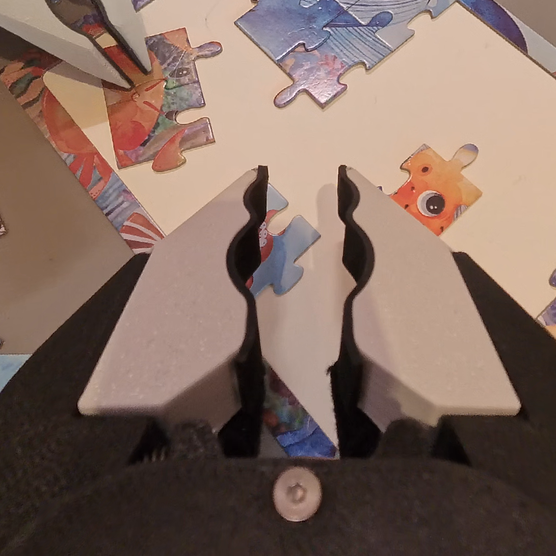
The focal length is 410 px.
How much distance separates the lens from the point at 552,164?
17.2 centimetres

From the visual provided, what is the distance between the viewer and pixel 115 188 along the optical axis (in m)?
0.19

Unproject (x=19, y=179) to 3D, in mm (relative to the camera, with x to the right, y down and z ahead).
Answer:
(-120, -49, 193)

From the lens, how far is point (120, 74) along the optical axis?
0.597 ft

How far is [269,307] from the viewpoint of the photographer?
6.95 inches

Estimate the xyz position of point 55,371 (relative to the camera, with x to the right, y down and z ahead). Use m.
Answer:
(-0.036, 0.014, 0.073)

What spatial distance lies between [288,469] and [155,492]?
16mm

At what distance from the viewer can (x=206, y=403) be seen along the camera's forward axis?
0.07 m

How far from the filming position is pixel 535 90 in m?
0.18

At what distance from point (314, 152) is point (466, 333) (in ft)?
0.42

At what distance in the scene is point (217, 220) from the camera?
0.340 ft

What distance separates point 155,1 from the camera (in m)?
0.20

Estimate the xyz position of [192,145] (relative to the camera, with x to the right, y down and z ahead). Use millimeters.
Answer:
(-40, -64, 189)

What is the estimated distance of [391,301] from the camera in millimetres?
82
